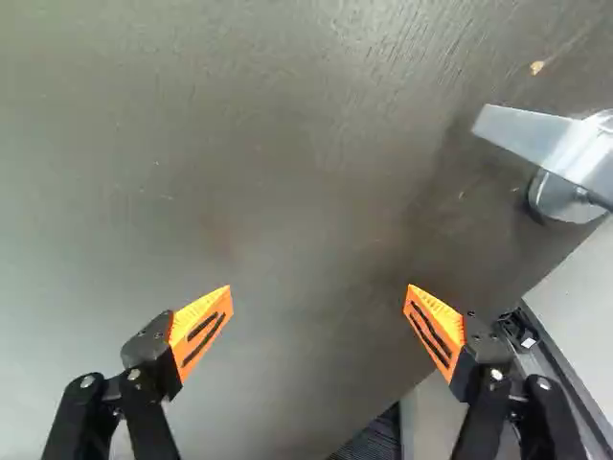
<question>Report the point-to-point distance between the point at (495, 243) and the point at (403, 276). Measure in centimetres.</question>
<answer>8.4 centimetres.</answer>
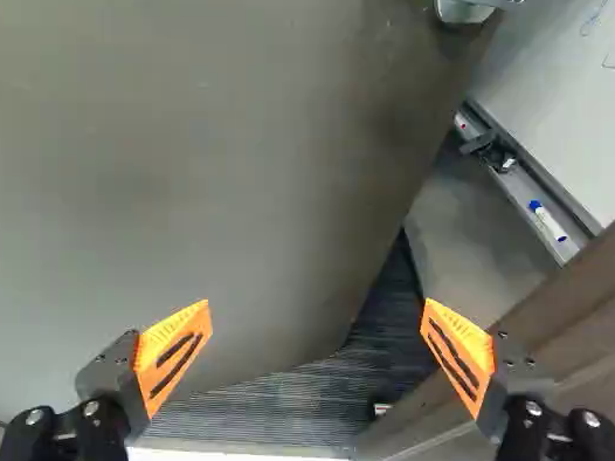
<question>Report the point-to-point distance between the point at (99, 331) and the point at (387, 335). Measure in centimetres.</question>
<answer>95.1 centimetres.</answer>
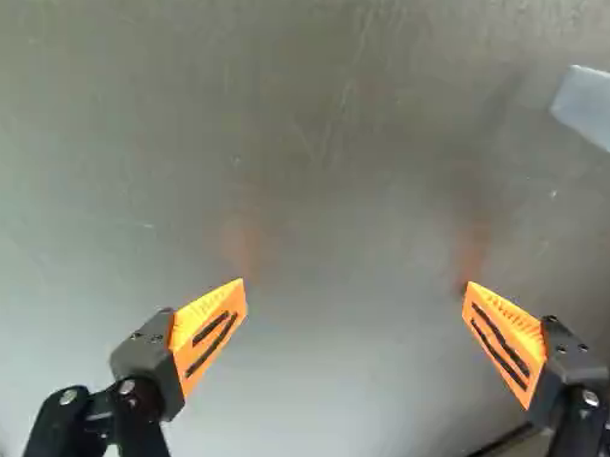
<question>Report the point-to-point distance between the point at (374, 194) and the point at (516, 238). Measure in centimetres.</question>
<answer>8.6 centimetres.</answer>
